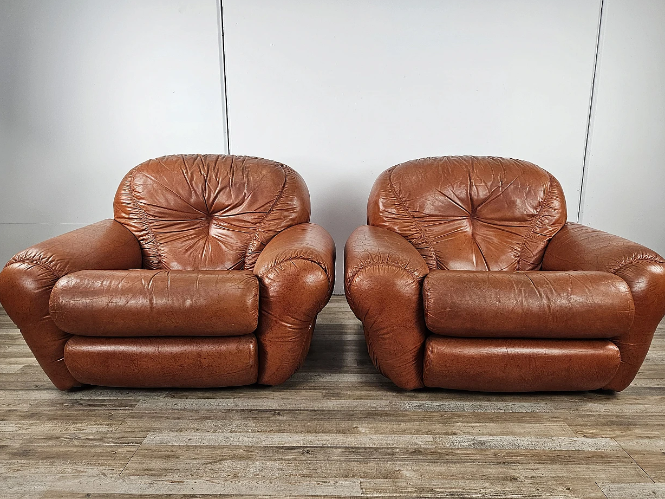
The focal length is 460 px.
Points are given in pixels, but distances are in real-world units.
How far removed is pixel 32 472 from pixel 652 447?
1977 mm

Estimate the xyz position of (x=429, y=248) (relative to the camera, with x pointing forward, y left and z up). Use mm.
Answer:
(2290, -486, 5)

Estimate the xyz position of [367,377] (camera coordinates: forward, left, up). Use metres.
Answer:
(2.03, -0.15, -0.57)

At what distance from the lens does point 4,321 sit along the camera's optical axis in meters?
2.71

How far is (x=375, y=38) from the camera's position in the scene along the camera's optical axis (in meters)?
2.88

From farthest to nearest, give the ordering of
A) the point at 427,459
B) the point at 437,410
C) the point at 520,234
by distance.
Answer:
1. the point at 520,234
2. the point at 437,410
3. the point at 427,459

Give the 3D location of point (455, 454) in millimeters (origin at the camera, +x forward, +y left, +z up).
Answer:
(1480, -397, -663)

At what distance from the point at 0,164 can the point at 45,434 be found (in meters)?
2.30

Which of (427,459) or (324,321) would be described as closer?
(427,459)

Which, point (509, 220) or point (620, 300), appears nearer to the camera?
point (620, 300)

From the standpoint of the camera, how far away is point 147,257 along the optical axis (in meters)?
2.34

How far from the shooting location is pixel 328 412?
1742mm

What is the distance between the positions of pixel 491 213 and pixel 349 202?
105 cm

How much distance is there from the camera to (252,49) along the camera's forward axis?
291 centimetres

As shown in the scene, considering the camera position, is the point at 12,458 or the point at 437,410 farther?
the point at 437,410

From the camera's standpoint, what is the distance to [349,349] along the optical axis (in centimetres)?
232

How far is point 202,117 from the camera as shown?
2994 millimetres

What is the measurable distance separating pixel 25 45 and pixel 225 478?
3.01 meters

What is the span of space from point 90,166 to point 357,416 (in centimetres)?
249

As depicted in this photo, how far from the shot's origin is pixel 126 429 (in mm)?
1625

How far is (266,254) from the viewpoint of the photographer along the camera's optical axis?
1915 millimetres

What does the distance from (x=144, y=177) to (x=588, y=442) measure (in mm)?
2260

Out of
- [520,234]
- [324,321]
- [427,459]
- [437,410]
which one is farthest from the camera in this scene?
[324,321]
